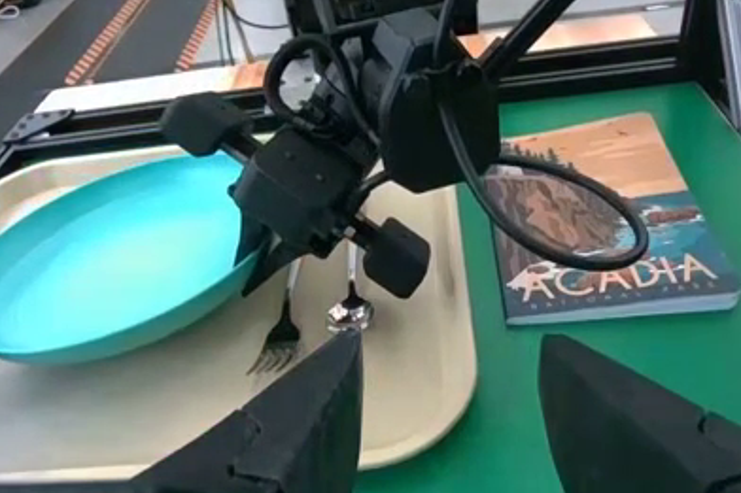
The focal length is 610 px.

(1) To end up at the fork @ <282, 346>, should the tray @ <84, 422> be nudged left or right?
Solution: right
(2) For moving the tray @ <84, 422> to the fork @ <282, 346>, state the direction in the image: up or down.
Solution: up
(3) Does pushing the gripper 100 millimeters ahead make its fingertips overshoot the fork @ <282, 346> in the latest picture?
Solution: Nope
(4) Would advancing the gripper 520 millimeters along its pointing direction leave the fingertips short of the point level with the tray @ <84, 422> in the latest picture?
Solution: Nope
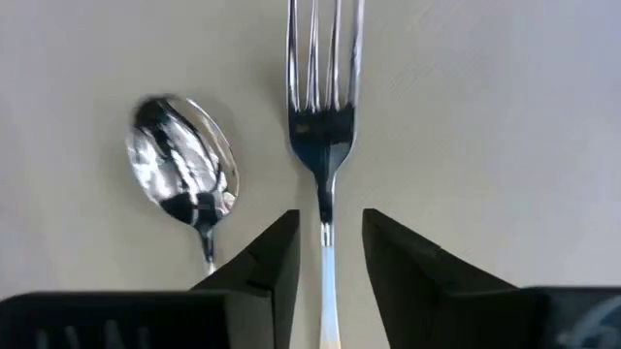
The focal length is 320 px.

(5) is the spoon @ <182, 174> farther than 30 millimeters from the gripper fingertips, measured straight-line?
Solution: Yep
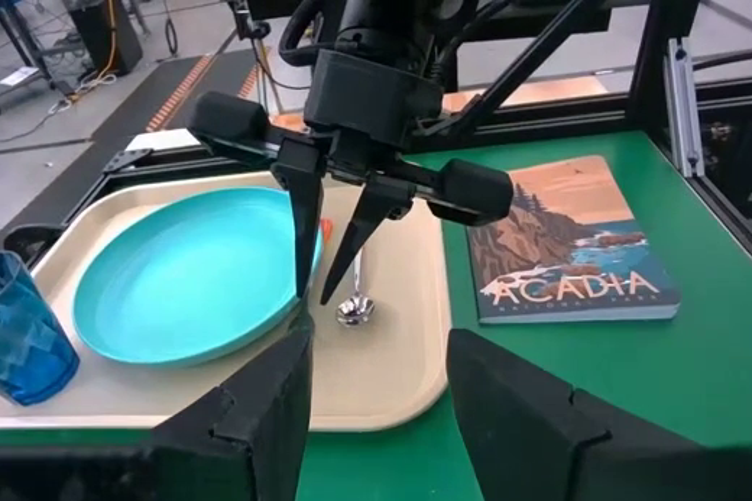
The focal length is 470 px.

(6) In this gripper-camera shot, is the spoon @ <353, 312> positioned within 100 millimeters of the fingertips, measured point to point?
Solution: Nope
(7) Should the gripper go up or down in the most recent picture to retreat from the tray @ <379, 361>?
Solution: up
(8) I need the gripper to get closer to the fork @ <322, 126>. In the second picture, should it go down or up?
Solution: up
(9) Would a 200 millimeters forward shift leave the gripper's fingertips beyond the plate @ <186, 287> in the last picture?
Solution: Nope
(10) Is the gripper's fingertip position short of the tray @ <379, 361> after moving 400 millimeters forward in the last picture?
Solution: Nope
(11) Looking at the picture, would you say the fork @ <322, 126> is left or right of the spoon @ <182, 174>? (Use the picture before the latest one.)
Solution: right
